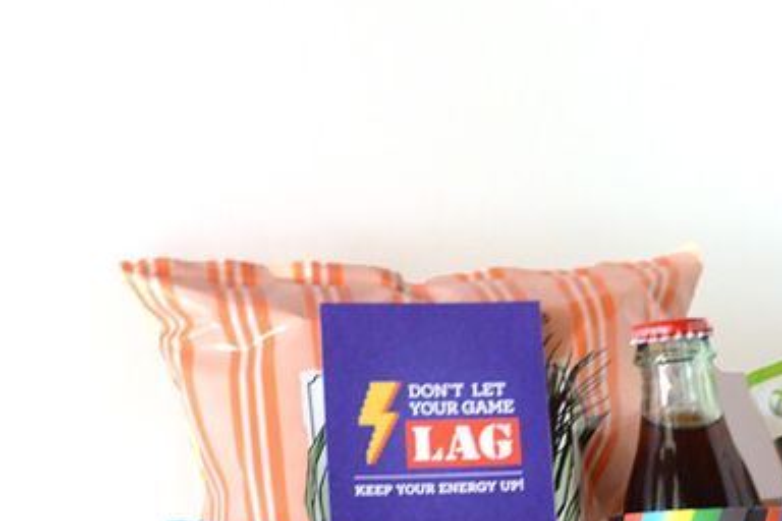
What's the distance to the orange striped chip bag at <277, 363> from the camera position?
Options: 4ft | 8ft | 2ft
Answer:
4ft
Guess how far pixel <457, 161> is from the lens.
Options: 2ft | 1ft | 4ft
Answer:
4ft
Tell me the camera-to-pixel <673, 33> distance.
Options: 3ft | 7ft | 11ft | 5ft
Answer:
5ft
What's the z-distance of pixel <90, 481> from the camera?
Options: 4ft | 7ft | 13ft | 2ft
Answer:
4ft
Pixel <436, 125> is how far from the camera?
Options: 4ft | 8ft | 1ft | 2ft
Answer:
4ft
